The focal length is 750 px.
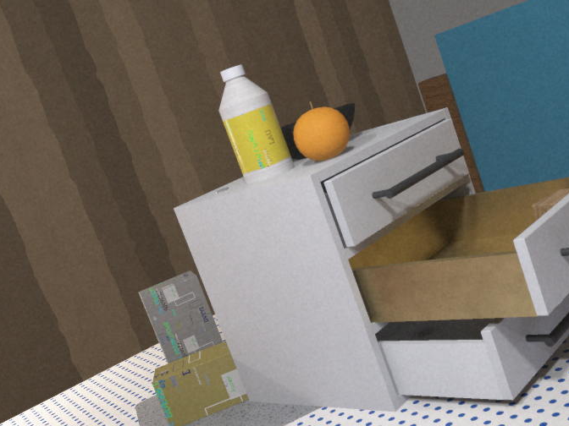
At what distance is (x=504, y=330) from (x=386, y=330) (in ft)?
0.986

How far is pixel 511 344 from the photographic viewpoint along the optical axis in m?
0.784

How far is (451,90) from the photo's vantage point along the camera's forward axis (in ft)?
8.652

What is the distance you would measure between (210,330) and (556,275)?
665 mm

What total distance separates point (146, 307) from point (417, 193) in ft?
1.680

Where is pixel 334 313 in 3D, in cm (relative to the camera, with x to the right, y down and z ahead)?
(6.0, 11.9, 88.1)

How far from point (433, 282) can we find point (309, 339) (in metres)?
0.206

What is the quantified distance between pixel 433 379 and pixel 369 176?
0.246m

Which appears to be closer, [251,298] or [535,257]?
[535,257]

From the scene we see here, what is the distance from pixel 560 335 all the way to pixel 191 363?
0.526 m

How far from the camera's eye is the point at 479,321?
1.004m

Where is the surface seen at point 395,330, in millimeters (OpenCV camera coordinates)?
(161, 171, 1076)

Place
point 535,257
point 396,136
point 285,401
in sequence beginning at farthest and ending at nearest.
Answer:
point 285,401 > point 396,136 > point 535,257

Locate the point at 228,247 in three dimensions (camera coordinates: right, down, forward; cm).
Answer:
(-7.3, 4.5, 97.3)

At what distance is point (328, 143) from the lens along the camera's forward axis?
0.897m

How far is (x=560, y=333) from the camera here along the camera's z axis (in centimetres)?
78.7

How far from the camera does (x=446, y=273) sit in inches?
30.47

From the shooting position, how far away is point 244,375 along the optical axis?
105.3 centimetres

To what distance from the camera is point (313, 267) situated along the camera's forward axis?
87.8 centimetres

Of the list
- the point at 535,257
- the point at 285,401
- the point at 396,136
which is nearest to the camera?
the point at 535,257

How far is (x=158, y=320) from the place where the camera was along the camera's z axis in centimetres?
122.4

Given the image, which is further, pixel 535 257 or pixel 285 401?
pixel 285 401
